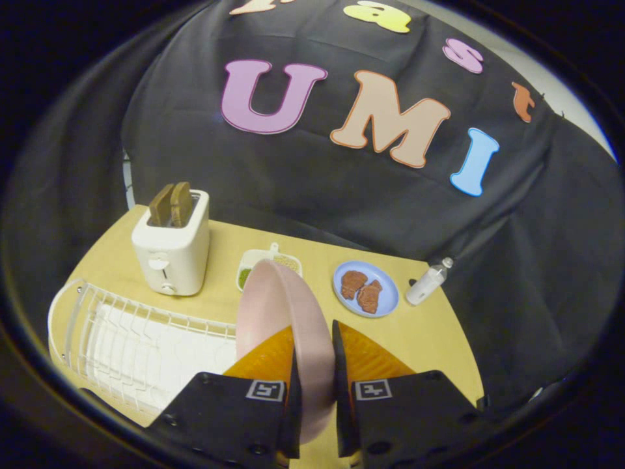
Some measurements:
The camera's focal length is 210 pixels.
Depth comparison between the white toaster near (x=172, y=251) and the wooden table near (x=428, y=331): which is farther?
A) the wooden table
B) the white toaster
A) the wooden table
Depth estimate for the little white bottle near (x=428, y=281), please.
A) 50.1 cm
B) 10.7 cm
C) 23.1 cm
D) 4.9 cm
A) 50.1 cm
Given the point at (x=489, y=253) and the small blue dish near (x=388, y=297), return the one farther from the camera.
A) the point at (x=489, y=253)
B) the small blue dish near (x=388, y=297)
A) the point at (x=489, y=253)
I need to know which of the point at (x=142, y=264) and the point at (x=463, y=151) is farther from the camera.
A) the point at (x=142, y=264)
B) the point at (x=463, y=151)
B) the point at (x=463, y=151)
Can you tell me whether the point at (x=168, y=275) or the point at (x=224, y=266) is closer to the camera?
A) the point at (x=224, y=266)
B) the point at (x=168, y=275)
B) the point at (x=168, y=275)
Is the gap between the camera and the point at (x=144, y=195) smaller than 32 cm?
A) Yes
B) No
B) No
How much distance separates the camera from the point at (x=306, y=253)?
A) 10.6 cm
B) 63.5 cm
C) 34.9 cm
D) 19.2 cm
B) 63.5 cm
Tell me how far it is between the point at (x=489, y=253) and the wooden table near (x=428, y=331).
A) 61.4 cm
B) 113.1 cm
A) 61.4 cm
